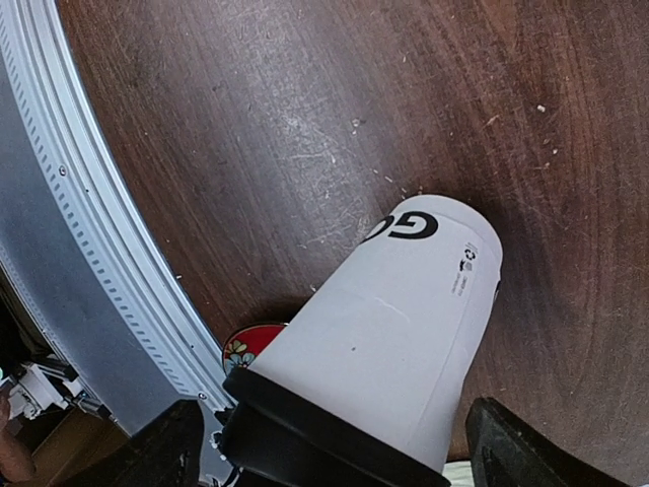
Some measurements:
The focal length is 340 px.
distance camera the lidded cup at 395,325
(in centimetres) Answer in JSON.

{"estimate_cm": 9.6}

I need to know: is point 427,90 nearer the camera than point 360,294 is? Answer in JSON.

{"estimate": false}

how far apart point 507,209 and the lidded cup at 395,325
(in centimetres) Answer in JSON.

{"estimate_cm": 10.1}

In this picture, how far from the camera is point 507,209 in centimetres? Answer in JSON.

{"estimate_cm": 15.7}

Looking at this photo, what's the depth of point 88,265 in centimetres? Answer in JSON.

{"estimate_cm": 30.7}

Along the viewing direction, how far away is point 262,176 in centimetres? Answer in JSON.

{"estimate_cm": 19.3}

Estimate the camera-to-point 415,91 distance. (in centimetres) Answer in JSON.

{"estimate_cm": 14.6}

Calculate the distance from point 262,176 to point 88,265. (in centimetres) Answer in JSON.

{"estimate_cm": 25.6}

